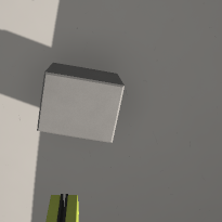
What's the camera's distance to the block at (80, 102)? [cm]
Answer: 20.9 cm
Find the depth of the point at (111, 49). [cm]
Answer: 25.4 cm
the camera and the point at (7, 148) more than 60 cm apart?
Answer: no
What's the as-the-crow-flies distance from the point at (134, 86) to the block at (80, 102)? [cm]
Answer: 7.5 cm
